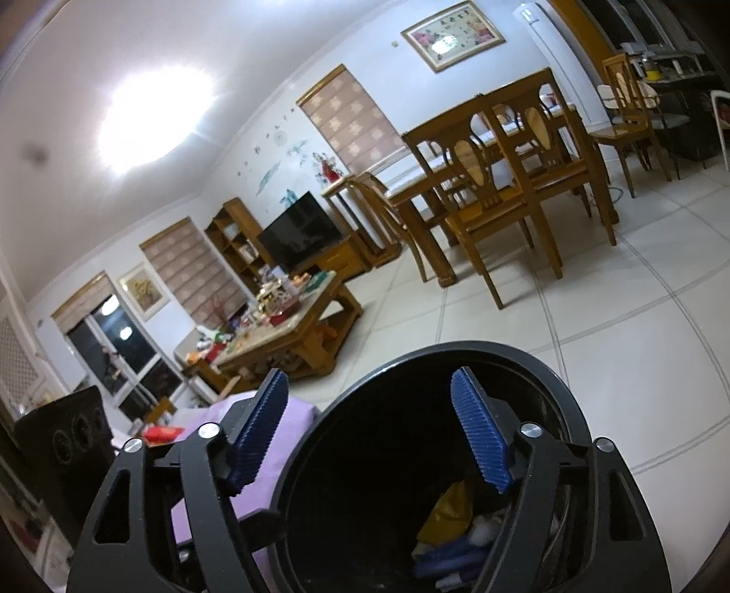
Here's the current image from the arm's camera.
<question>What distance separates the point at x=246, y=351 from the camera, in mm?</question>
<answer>2175 millimetres</answer>
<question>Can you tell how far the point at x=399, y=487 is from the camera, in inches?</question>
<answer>13.0 inches</answer>
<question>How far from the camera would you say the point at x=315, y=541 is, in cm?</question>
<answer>21.8 centimetres</answer>
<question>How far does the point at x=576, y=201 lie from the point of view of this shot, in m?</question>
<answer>1.708 metres</answer>
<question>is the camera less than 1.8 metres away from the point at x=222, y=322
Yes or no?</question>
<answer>no</answer>
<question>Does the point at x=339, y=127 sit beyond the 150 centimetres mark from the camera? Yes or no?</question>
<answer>yes</answer>
